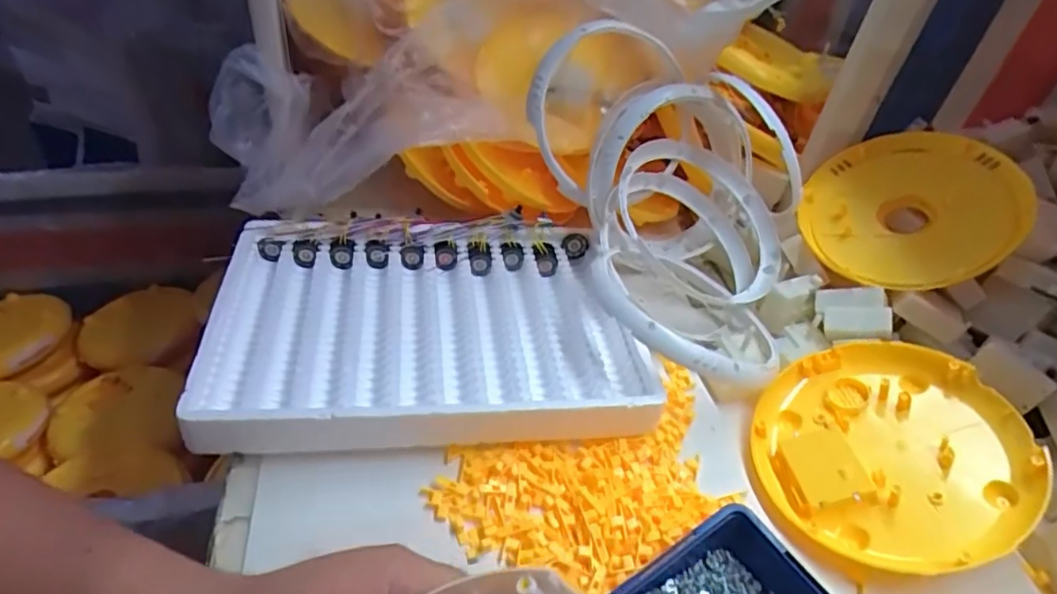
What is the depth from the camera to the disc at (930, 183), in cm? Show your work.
Opposite edges: (797, 210), (1038, 210)
Actual span across the view: about 23.2 cm
Span in pixels = 1038 - 797 = 241 px
Focal length: about 630 px
Depth = focal length * actual span / span in pixels = 630 * 23.2 / 241 = 60.6 cm
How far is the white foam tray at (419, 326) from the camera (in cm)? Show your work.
Opposite edges: (185, 381), (660, 381)
Actual span across the view: about 40.7 cm
Span in pixels = 660 - 185 = 475 px
Depth = focal length * actual span / span in pixels = 630 * 40.7 / 475 = 54.0 cm
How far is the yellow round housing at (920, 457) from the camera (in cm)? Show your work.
Opposite edges: (749, 457), (1050, 457)
Actual span across the view: about 22.5 cm
Span in pixels = 1050 - 749 = 301 px
Depth = focal length * actual span / span in pixels = 630 * 22.5 / 301 = 47.1 cm
